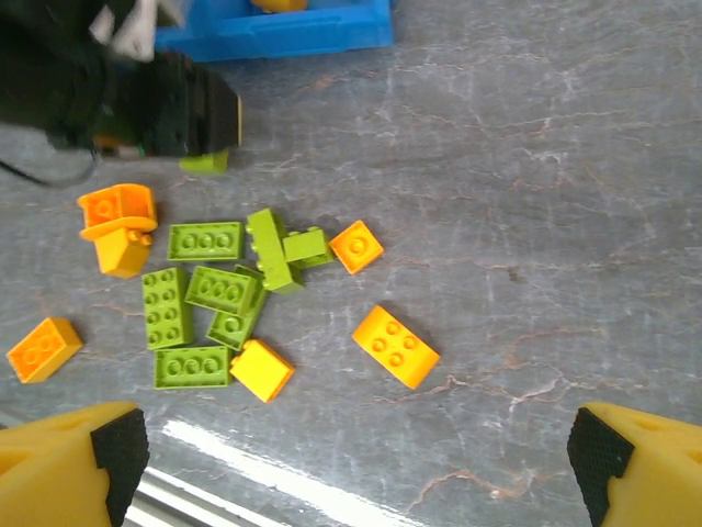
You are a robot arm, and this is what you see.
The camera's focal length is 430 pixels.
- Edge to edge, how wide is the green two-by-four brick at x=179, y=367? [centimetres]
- 3.1 centimetres
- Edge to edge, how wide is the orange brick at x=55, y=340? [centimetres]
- 3.7 centimetres
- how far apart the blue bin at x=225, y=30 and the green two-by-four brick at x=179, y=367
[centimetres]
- 27.7 centimetres
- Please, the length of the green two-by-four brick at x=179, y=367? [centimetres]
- 6.3 centimetres
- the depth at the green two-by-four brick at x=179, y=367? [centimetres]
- 34.6 centimetres
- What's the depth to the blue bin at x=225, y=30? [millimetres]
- 349 millimetres
